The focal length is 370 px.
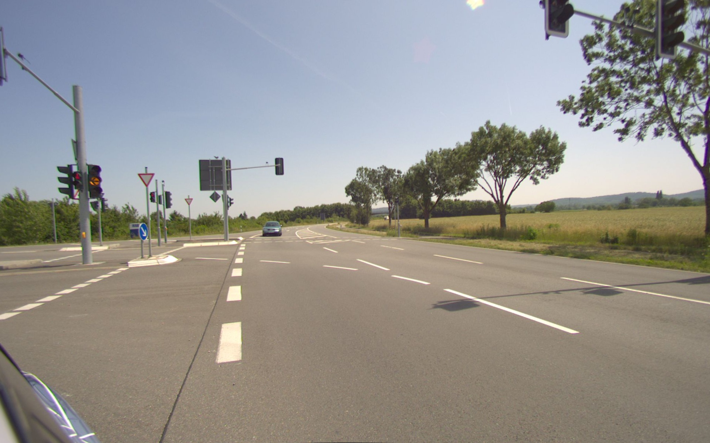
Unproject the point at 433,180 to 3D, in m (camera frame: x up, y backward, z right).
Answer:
(4.38, -41.58, 9.50)

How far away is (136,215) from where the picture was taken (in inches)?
2089

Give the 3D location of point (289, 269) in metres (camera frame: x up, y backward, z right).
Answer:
(-1.49, -11.51, -1.86)

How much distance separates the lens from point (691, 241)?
1712cm

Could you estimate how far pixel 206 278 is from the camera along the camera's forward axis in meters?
9.82

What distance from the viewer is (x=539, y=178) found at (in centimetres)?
3095

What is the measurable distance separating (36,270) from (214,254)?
667 cm

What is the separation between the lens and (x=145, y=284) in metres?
9.05

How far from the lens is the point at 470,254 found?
620 inches

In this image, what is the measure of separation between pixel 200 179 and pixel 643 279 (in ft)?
86.3

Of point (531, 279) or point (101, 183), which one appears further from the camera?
point (101, 183)

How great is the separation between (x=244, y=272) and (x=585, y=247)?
19.5 metres

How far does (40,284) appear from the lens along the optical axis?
30.6 feet

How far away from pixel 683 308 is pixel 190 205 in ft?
91.6

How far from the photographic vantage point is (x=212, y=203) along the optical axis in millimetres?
27572

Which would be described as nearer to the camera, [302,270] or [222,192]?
[302,270]

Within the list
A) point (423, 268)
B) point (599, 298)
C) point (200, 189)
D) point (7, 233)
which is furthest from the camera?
point (7, 233)

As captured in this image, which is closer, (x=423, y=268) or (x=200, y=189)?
(x=423, y=268)

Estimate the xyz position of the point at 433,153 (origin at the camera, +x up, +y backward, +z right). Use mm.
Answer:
(7316, -41444, 9464)

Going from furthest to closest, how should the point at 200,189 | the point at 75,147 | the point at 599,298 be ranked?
the point at 200,189 → the point at 75,147 → the point at 599,298

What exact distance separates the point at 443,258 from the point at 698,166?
13255 mm

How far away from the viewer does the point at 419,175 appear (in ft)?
133

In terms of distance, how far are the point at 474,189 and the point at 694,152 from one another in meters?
27.2
